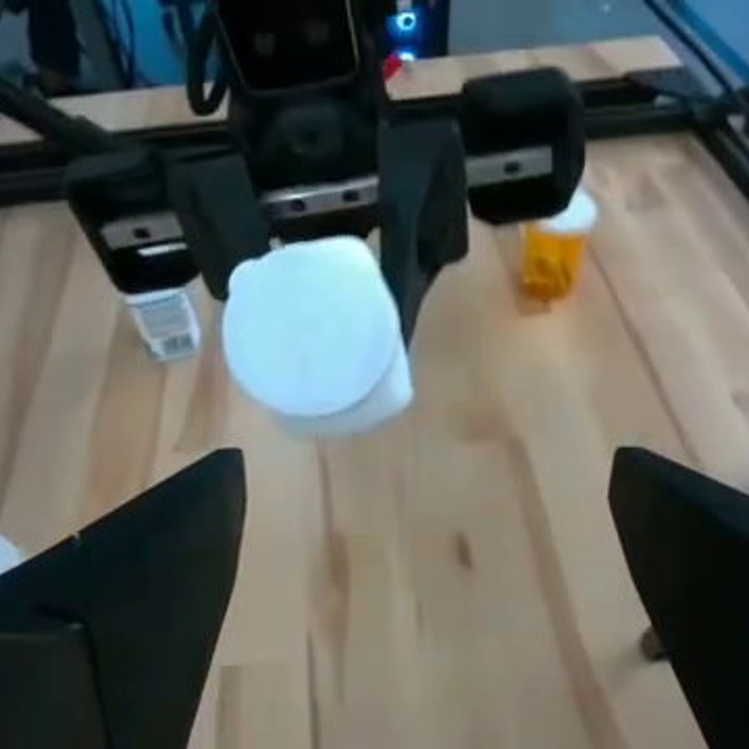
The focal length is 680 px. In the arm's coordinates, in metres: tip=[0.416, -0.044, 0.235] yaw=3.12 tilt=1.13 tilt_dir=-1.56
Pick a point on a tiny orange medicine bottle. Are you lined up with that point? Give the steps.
Tiny orange medicine bottle: at (554, 236)
Going straight down, the gripper lands: below the picture
Gap right in the picture ≈ 0.089 m
Gap up in the picture ≈ 0.307 m
Picture right, in the arm's axes = (cos(yaw), sin(yaw)) = (cos(3.12), sin(3.12)) = (-1.000, 0.022)
Picture up, in the arm's axes = (-sin(yaw), cos(yaw)) = (-0.022, -1.000)
Move = gap right × picture right + gap up × picture up = 0.089 × (-1.000, 0.022) + 0.307 × (-0.022, -1.000) = (-0.096, -0.305) m
Goal = tip + move = (0.416, -0.044) + (-0.096, -0.305) = (0.320, -0.349) m
Distance to move = √((-0.096)² + (-0.305)²) = 0.320 m
Lined up (within 0.02 m)? 0.320 ≥ 0.02, so no
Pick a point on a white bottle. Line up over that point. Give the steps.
White bottle: at (313, 333)
Going straight down, the gripper lands: below the picture
Gap right in the picture ≈ -0.026 m
Gap up in the picture ≈ 0.046 m
Picture right, in the arm's axes = (cos(yaw), sin(yaw)) = (cos(3.12), sin(3.12)) = (-1.000, 0.022)
Picture up, in the arm's axes = (-sin(yaw), cos(yaw)) = (-0.022, -1.000)
Move = gap right × picture right + gap up × picture up = -0.026 × (-1.000, 0.022) + 0.046 × (-0.022, -1.000) = (0.025, -0.047) m
Goal = tip + move = (0.416, -0.044) + (0.025, -0.047) = (0.441, -0.091) m
Distance to move = √(0.025² + (-0.047)²) = 0.053 m
Lined up before the move (within 0.02 m)? 0.053 ≥ 0.02, so no
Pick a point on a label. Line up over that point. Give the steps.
Label: at (161, 308)
Going straight down, the gripper lands: below the picture
Gap right in the picture ≈ -0.160 m
Gap up in the picture ≈ 0.260 m
Picture right, in the arm's axes = (cos(yaw), sin(yaw)) = (cos(3.12), sin(3.12)) = (-1.000, 0.022)
Picture up, in the arm's axes = (-sin(yaw), cos(yaw)) = (-0.022, -1.000)
Move = gap right × picture right + gap up × picture up = -0.160 × (-1.000, 0.022) + 0.260 × (-0.022, -1.000) = (0.154, -0.264) m
Goal = tip + move = (0.416, -0.044) + (0.154, -0.264) = (0.570, -0.308) m
Distance to move = √(0.154² + (-0.264)²) = 0.306 m
Lined up before the move (within 0.02 m)? 0.306 ≥ 0.02, so no
